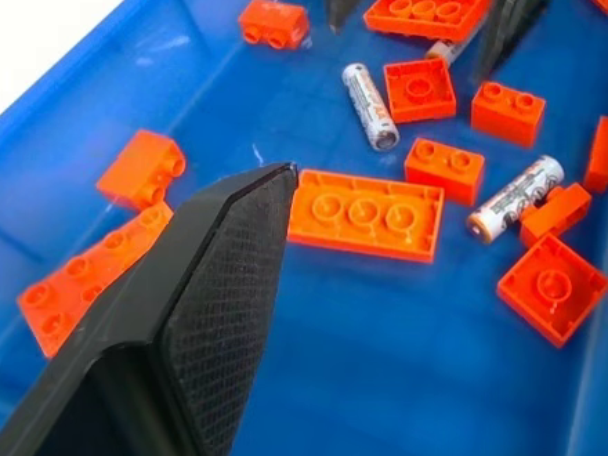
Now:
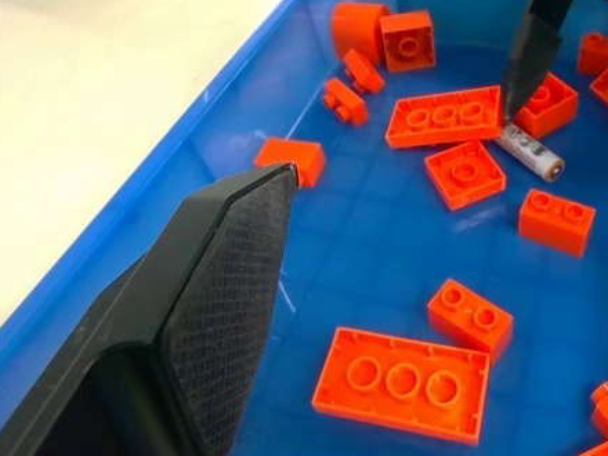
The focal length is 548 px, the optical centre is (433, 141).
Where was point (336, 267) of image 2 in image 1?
[310, 121]
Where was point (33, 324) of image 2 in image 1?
[23, 127]
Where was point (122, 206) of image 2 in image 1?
[107, 35]
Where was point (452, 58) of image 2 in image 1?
out of view
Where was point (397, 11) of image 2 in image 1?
out of view
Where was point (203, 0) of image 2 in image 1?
out of view
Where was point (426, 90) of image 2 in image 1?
out of view
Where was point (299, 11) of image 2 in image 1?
out of view
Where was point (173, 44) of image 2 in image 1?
out of view
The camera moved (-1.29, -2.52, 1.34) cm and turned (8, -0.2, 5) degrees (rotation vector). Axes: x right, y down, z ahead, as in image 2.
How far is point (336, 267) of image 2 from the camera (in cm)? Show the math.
Match in image 1: (310, 121)
Lens distortion: small
Without the rotation = (310, 121) rotated by (-8, 0.2, -5) degrees = (313, 208)
Parallax in y = 208 - 267 = -59 px
Pixels from centre = 208 - 141 = 67 px
Depth = (focal length * move down - pixels from centre * move ahead) / parallax = (548 * (-2.52) - 67 * 1.34) / (-59) = (-1380.96 - 89.78) / (-59) = -1470.74 / (-59) = 24.9 cm
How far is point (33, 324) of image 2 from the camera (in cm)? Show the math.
Match in image 1: (23, 127)
Lens distortion: too large to triangulate
Depth by eye ~ 17.4 cm
